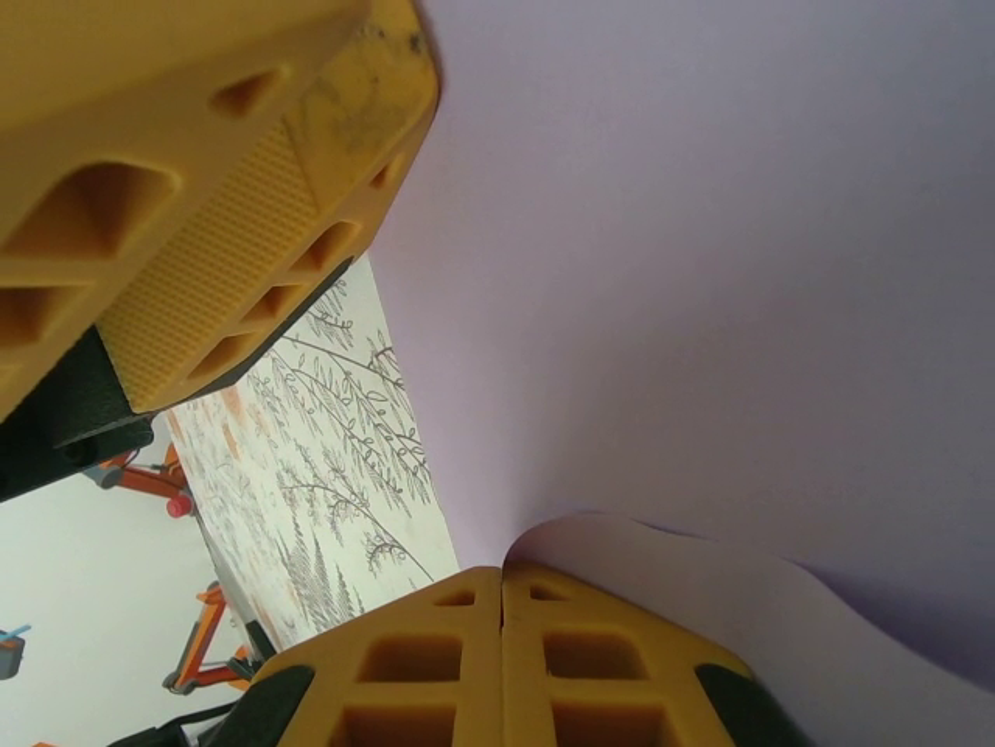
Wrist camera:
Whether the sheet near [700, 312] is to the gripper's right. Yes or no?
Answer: Yes
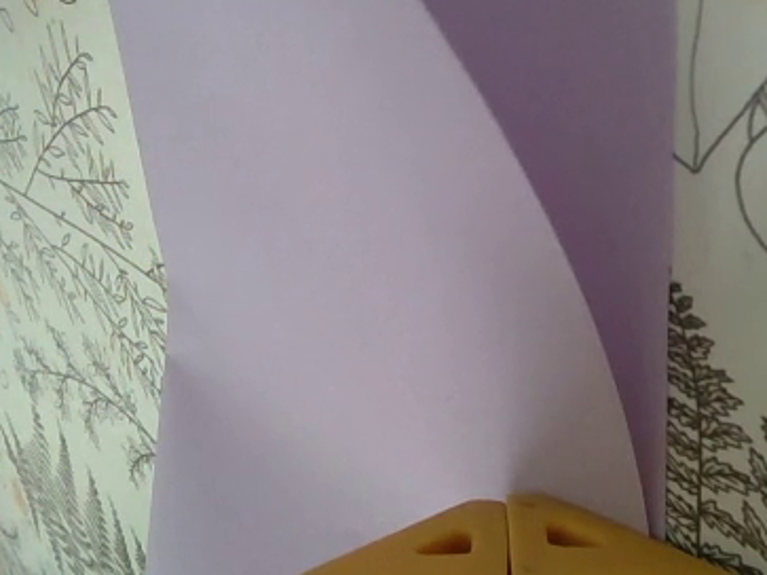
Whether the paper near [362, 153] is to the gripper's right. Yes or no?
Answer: No
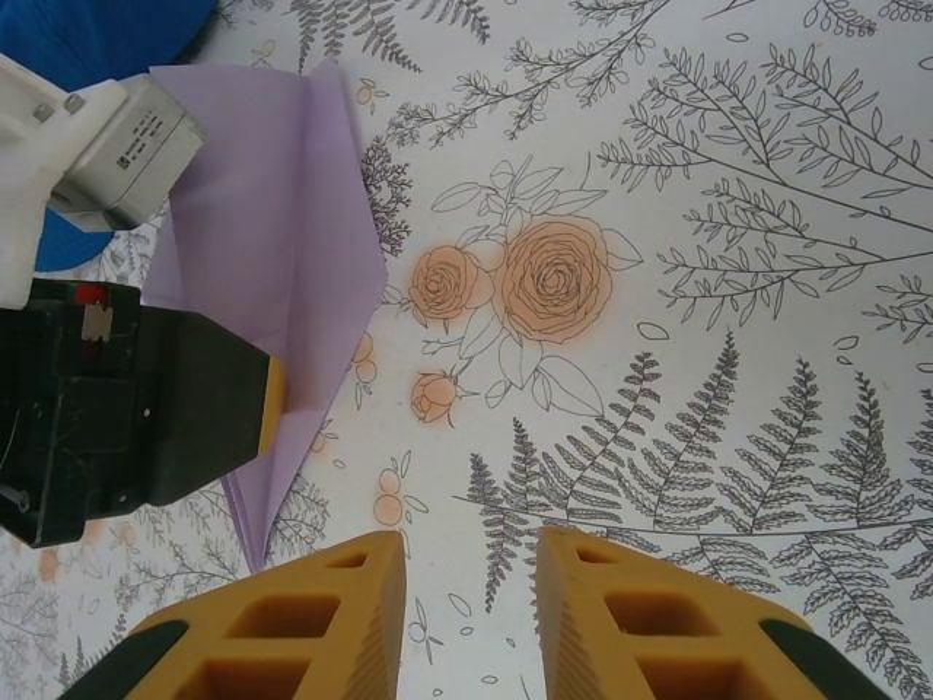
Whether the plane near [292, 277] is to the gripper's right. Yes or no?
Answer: No
